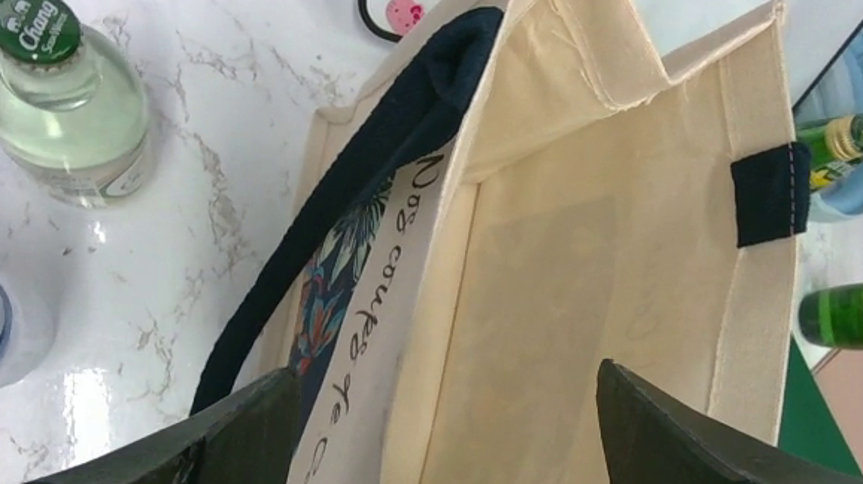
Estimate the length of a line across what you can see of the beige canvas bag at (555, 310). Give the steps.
Physical size ≈ 17.4 cm
Endpoints: (355, 290), (787, 334)
Size in the image = √((787 − 355)² + (334 − 290)²) = 434 px
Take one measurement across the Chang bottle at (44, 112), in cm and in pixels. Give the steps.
Physical size ≈ 6.4 cm
Endpoints: (6, 151), (113, 44)
Size in the image = √((113 − 6)² + (151 − 44)²) = 151 px
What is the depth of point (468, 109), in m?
0.170
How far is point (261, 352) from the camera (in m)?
0.382
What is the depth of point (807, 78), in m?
0.525
